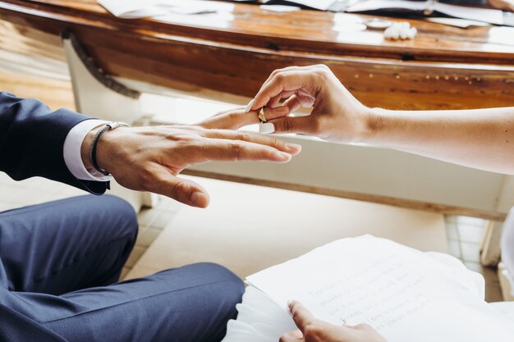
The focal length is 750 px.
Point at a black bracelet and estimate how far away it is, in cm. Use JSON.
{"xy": [96, 143], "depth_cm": 75.8}
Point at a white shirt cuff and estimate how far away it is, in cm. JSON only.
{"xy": [76, 153], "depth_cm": 76.2}
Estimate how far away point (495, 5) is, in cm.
110.6
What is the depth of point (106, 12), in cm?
109.6
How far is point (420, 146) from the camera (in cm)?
81.4
